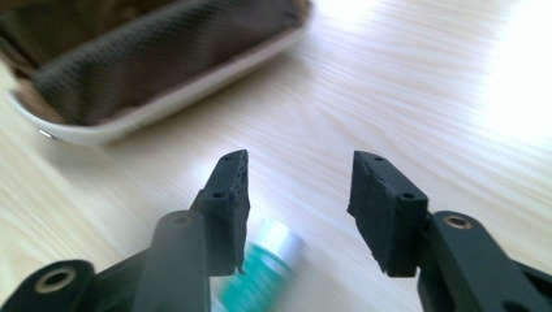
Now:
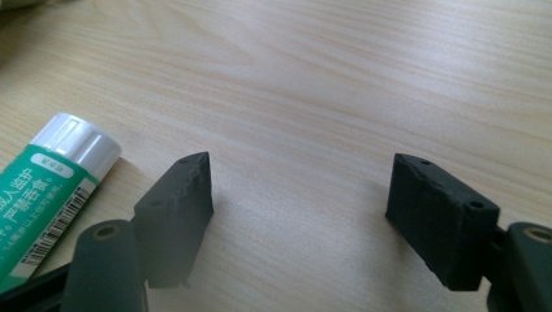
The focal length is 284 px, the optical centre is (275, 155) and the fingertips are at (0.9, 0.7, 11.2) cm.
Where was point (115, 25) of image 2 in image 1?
[277, 120]
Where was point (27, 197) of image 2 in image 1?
[262, 291]
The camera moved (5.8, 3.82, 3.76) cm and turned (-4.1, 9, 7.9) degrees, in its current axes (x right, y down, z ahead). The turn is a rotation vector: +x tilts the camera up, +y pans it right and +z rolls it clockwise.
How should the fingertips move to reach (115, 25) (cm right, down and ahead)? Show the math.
Match in image 1: (277, 120)
Lens distortion: small
Without the rotation = (277, 120) rotated by (4.1, -9, -7.9) degrees = (226, 102)
Parallax in x = 226 - 115 = 111 px
Pixels from centre = 226 - 275 = -49 px
Depth = (focal length * move right - pixels from centre * move ahead) / parallax = (284 * 5.8 - (-49) * 3.76) / 111 = (1647.2 - (-184.24)) / 111 = 1831.44 / 111 = 16.5 cm
Right of the camera ≈ -9.4 cm
Down from the camera ≈ -7.7 cm
From the fingertips = (right, down, depth) - fingertips = (-9.4, -7.7, 16.5) - (0.9, 0.7, 11.2) = (-10.3, -8.4, 5.3) cm
Between the fingers? no
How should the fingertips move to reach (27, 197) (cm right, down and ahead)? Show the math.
Match in image 1: (262, 291)
Lens distortion: small
Without the rotation = (262, 291) rotated by (4.1, -9, -7.9) degrees = (235, 272)
Parallax in x = 235 - 27 = 208 px
Pixels from centre = 235 - 275 = -40 px
Depth = (focal length * move right - pixels from centre * move ahead) / parallax = (284 * 5.8 - (-40) * 3.76) / 208 = (1647.2 - (-150.4)) / 208 = 1797.6 / 208 = 8.6 cm
Right of the camera = (x - centre x) * depth / focal length = (27 - 275) * 8.6 / 284 = -7.5 cm
Down from the camera = (y - centre y) * depth / focal length = (197 - 155) * 8.6 / 284 = 1.3 cm
From the fingertips = (right, down, depth) - fingertips = (-7.5, 1.3, 8.6) - (0.9, 0.7, 11.2) = (-8.4, 0.6, -2.6) cm
Between the fingers? no
